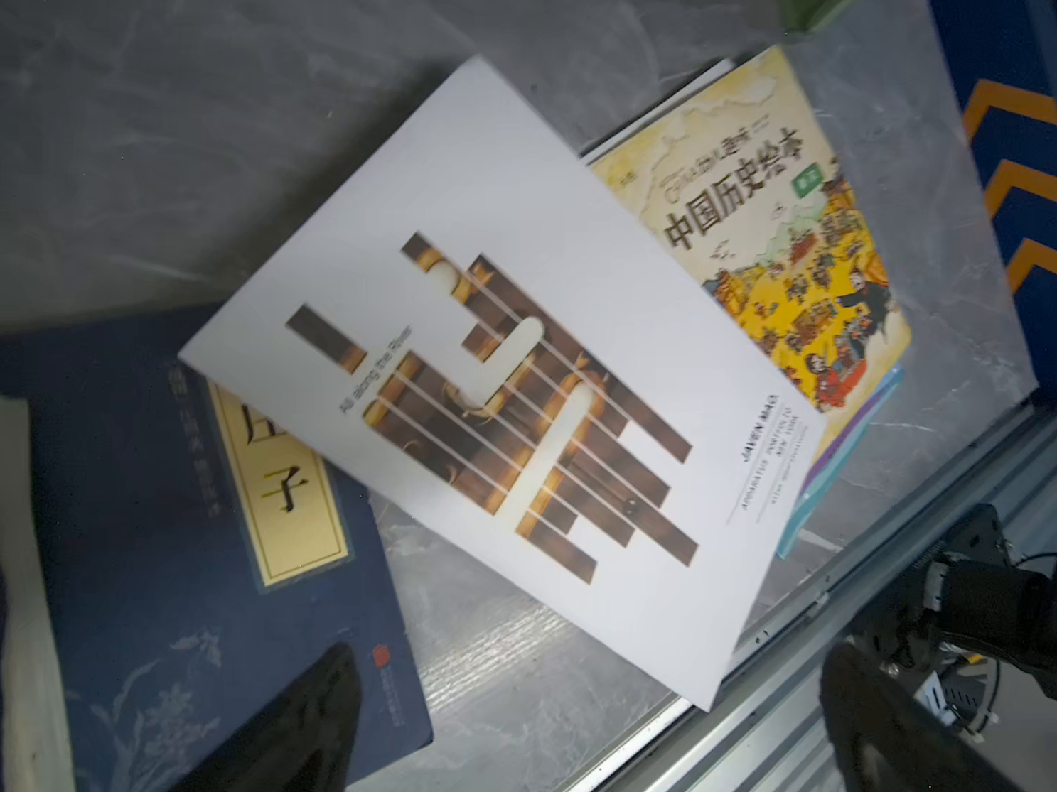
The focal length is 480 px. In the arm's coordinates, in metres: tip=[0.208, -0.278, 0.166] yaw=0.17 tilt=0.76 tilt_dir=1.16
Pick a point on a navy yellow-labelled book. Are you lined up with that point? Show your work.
Navy yellow-labelled book: pixel (215, 562)
Spot straight below the gripper: (450, 557)
Gap right in the image ≈ -0.088 m
Gap up in the image ≈ 0.006 m
Image right, in the arm's axes = (cos(yaw), sin(yaw)) = (cos(0.17), sin(0.17)) = (0.986, 0.169)
Image up, in the arm's axes = (-sin(yaw), cos(yaw)) = (-0.169, 0.986)
Move = gap right × image right + gap up × image up = -0.088 × (0.986, 0.169) + 0.006 × (-0.169, 0.986) = (-0.088, -0.009) m
Target = tip + move = (0.208, -0.278) + (-0.088, -0.009) = (0.120, -0.287) m
Length of the move = √((-0.088)² + (-0.009)²) = 0.088 m
Lined up (within 0.02 m)? 0.088 ≥ 0.02, so no
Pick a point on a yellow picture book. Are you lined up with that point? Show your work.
Yellow picture book: pixel (731, 178)
Spot straight below the gripper: (450, 557)
Gap right in the image ≈ 0.176 m
Gap up in the image ≈ 0.223 m
Image right, in the arm's axes = (cos(yaw), sin(yaw)) = (cos(0.17), sin(0.17)) = (0.986, 0.169)
Image up, in the arm's axes = (-sin(yaw), cos(yaw)) = (-0.169, 0.986)
Move = gap right × image right + gap up × image up = 0.176 × (0.986, 0.169) + 0.223 × (-0.169, 0.986) = (0.136, 0.250) m
Target = tip + move = (0.208, -0.278) + (0.136, 0.250) = (0.344, -0.028) m
Length of the move = √(0.136² + 0.250²) = 0.285 m
Lined up (within 0.02 m)? 0.285 ≥ 0.02, so no
